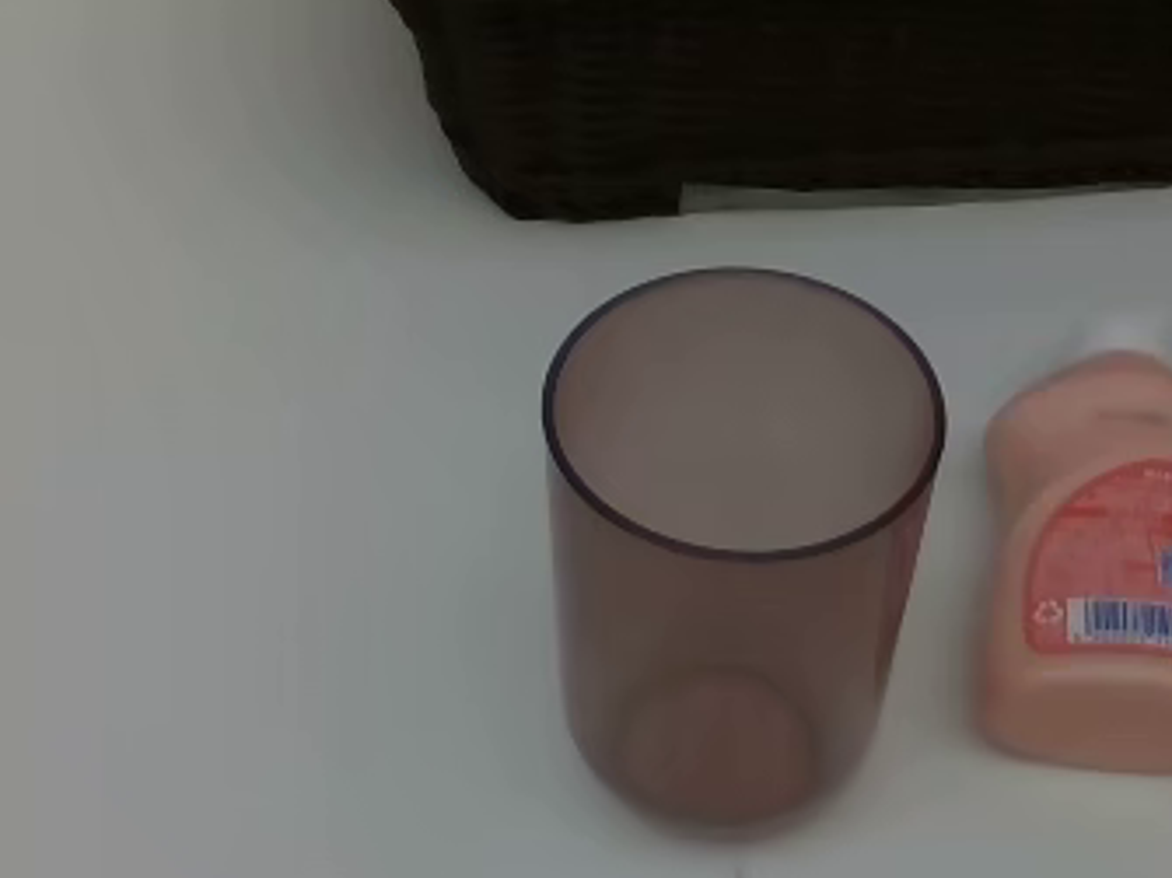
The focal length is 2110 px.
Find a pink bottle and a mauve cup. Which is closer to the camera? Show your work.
Pink bottle: pixel (1114, 655), depth ≈ 41.6 cm
Mauve cup: pixel (743, 425), depth ≈ 37.7 cm
Depths: 37.7 < 41.6
Closer to the camera: mauve cup
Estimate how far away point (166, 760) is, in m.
0.427
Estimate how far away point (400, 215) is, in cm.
52.7
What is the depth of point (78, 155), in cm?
53.2
